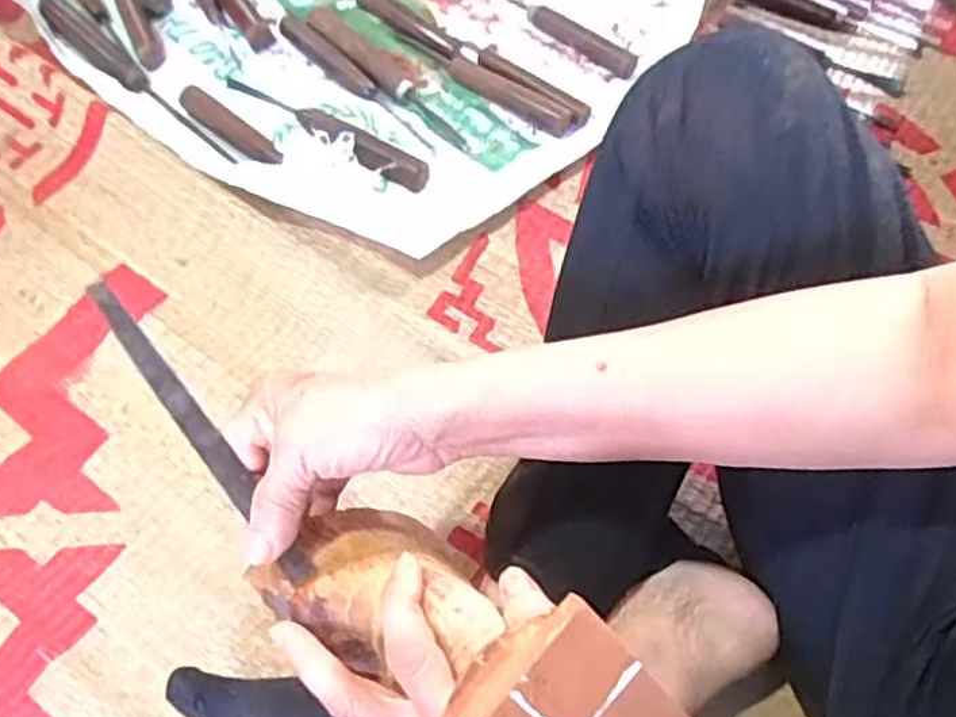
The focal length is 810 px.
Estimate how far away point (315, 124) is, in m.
0.632
